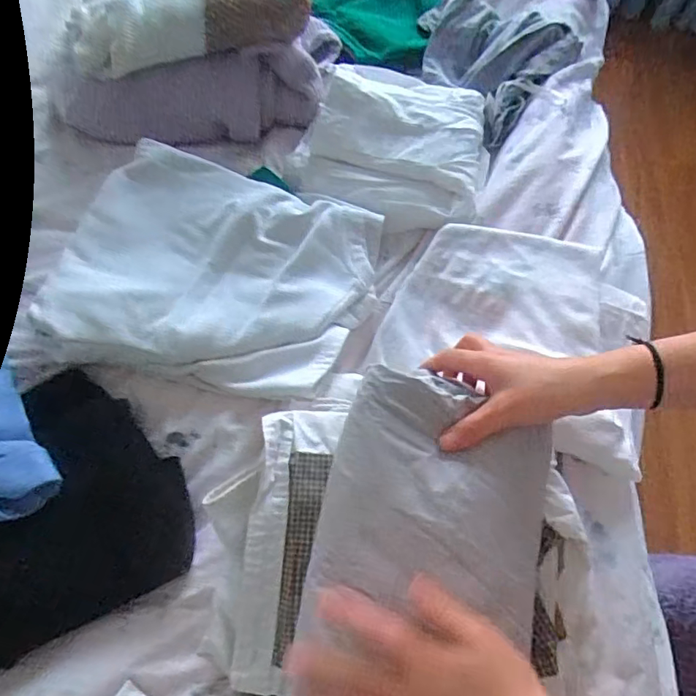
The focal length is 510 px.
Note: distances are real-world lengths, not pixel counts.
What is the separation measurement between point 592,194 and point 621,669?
47.1cm

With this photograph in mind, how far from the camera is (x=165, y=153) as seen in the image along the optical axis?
0.58 metres

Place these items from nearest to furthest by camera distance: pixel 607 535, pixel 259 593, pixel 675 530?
pixel 259 593, pixel 607 535, pixel 675 530

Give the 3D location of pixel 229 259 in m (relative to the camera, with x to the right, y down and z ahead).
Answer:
(-0.126, -0.094, 0.545)

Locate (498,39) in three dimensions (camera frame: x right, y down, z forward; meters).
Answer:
(0.210, -0.429, 0.711)

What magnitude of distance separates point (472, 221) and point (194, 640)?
49.6cm

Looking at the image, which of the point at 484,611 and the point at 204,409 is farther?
the point at 204,409

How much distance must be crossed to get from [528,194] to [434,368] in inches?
10.44

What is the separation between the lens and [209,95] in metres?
0.64

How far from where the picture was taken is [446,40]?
0.73 meters

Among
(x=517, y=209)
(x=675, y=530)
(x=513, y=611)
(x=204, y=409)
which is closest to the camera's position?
(x=513, y=611)

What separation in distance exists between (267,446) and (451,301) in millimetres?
244

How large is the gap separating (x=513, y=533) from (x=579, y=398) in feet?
0.35

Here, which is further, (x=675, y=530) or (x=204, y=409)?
(x=675, y=530)

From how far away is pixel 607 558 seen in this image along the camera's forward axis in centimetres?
43.0

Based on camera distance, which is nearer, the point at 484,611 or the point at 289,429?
the point at 484,611

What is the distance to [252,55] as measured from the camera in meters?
0.62

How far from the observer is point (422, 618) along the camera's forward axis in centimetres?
34.6

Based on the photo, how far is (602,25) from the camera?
929 millimetres

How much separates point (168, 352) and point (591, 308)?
413mm

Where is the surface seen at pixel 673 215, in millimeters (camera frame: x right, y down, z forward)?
(1026, -418, 1613)

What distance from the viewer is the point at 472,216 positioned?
0.58 m

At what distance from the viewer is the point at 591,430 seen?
0.44 m
